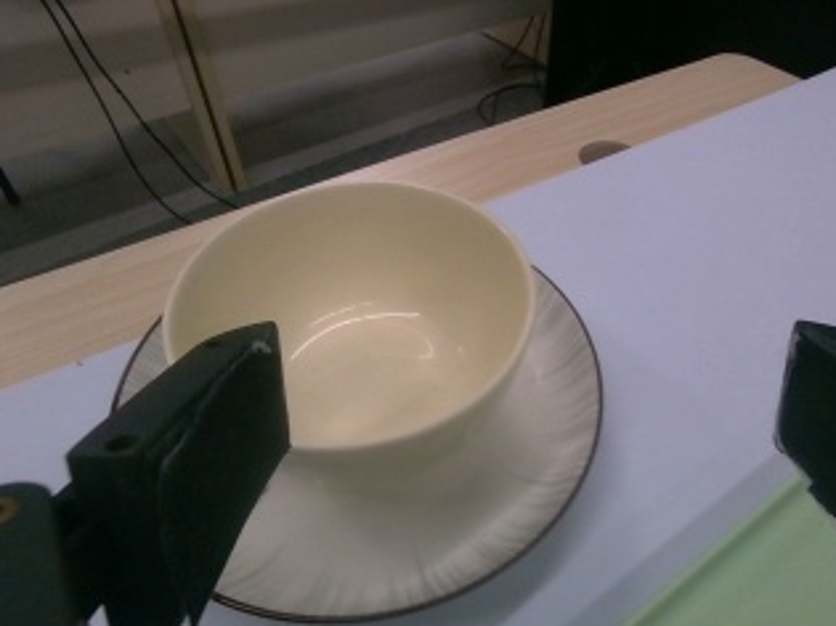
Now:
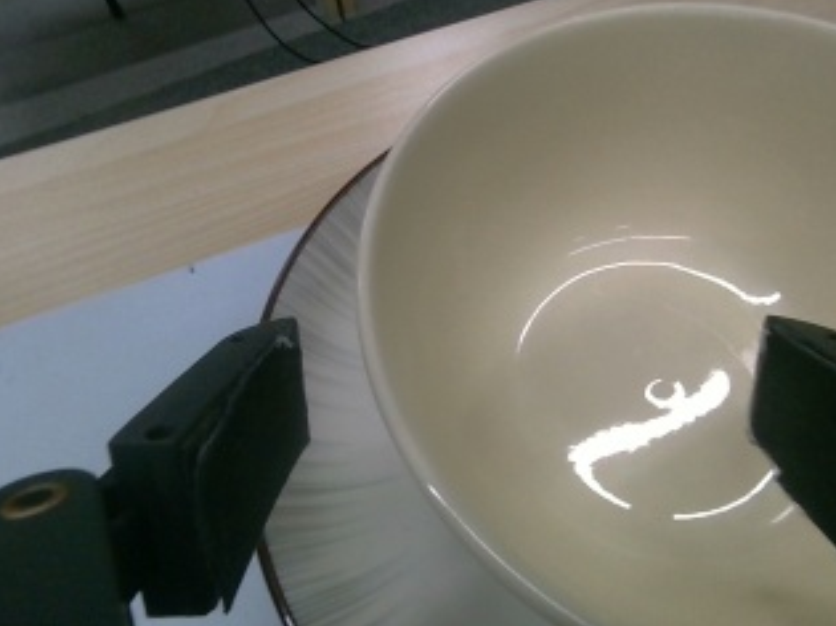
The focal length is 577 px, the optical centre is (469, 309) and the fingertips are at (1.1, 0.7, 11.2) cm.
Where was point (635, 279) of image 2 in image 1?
[359, 332]
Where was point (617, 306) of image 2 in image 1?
[346, 349]
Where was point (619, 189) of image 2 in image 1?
[334, 276]
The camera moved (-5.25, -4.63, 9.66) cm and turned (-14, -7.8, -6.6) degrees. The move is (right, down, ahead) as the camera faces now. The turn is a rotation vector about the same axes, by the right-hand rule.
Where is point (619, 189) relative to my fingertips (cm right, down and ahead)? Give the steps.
Match in image 1: (334, 276)
Lens distortion: small
Without the rotation = (334, 276) rotated by (14, 7.8, 6.6) degrees = (424, 121)
Disparity in x = 424 − 619 = -195 px
Pixels from centre = 424 − 469 = -45 px
Depth = (focal length × move right − pixels from centre × move ahead) / disparity = (577 × (-5.25) − (-45) × 9.66) / (-195) = (-3029.25 − (-434.7)) / (-195) = -2594.55 / (-195) = 13.3 cm
Right of the camera = (x − centre x) × depth / focal length = (619 − 469) × 13.3 / 577 = 3.5 cm
Down from the camera = (y − centre y) × depth / focal length = (189 − 309) × 13.3 / 577 = -2.8 cm
Offset = (right, down, depth) − fingertips = (3.5, -2.8, 13.3) − (1.1, 0.7, 11.2) = (2.4, -3.5, 2.1) cm
Between the fingers? no
